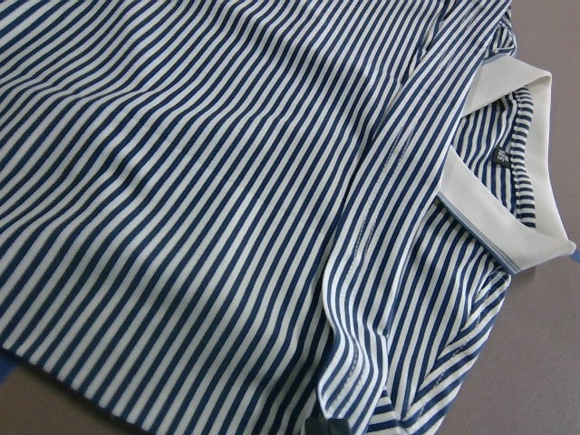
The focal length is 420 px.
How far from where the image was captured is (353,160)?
25.1cm

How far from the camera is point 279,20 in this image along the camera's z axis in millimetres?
284

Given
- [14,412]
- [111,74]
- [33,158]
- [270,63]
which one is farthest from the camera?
[270,63]

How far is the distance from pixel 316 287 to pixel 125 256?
0.300ft

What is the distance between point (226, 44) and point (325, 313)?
0.590 feet

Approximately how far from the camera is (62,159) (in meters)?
0.204

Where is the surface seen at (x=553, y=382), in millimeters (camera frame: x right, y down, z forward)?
(147, 93, 233)

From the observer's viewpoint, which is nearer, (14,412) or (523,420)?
(14,412)

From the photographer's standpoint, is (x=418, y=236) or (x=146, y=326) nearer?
(x=146, y=326)

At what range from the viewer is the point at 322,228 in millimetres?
226

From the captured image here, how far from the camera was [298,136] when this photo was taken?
9.69 inches

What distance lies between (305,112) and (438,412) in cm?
17.9

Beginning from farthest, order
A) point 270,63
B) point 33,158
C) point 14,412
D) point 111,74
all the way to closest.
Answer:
point 270,63 > point 111,74 > point 33,158 > point 14,412

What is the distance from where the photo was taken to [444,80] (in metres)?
0.296

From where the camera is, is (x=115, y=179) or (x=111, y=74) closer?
(x=115, y=179)

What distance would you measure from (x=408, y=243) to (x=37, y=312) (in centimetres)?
18.0

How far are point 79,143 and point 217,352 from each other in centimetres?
12.2

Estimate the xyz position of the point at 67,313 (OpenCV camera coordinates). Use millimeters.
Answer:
(-94, 41, 175)

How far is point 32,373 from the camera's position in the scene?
0.544 feet

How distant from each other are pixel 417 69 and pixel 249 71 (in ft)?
0.400

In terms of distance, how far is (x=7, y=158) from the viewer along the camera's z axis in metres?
0.199

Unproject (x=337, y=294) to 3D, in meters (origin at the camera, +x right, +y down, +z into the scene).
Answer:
(0.023, 0.038, 0.207)

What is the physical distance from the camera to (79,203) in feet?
0.634
